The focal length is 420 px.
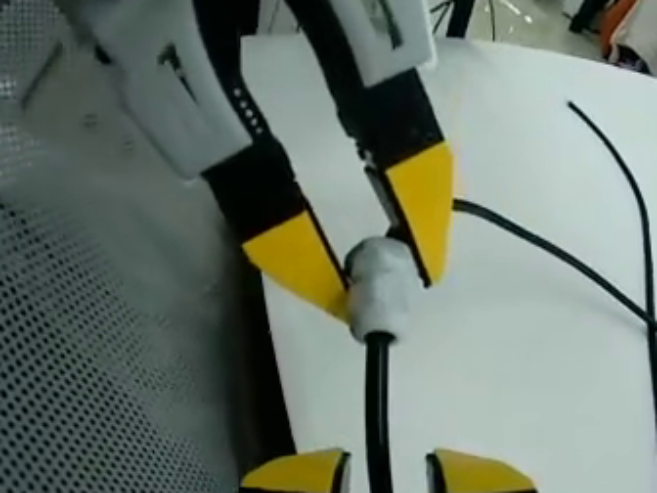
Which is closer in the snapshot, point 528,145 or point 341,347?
point 341,347

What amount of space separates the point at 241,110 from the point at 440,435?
0.626 feet

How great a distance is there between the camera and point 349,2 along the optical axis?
0.299ft

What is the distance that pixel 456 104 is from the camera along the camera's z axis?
40.7cm

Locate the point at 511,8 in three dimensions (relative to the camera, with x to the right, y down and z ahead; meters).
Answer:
(1.773, -2.527, 3.480)

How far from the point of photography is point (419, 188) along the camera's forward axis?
116 millimetres

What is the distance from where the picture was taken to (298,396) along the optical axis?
214 millimetres

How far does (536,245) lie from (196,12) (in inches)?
11.38

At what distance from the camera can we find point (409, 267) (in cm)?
12.5

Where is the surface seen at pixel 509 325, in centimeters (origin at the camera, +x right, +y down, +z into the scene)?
(11.8, 5.2, 24.8)

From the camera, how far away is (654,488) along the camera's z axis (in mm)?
173

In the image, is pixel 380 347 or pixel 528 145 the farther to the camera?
pixel 528 145

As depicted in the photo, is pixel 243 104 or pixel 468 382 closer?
pixel 243 104

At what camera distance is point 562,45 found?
9.760 ft

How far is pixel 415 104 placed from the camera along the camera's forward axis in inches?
4.17

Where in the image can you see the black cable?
(380,447)

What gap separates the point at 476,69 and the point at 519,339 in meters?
0.374

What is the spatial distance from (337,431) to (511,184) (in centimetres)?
25.5
